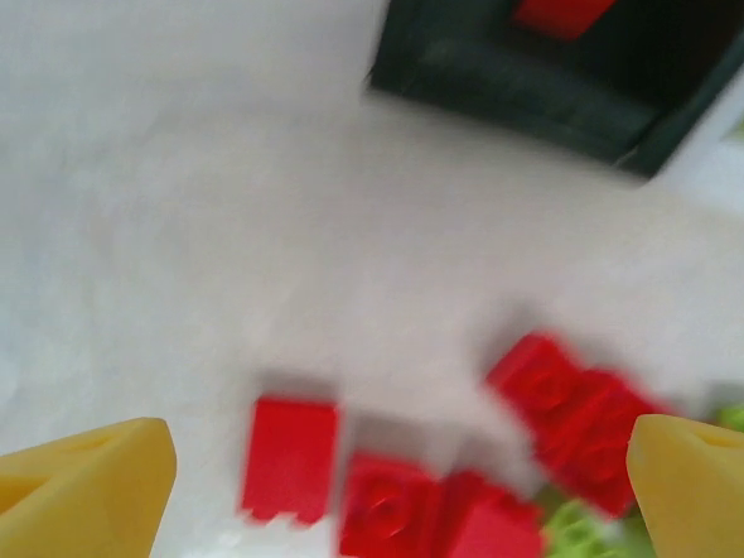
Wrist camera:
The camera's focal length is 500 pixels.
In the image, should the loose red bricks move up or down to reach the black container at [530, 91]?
Up.
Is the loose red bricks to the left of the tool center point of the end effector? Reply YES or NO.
YES.
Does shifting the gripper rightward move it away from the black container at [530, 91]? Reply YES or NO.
NO.
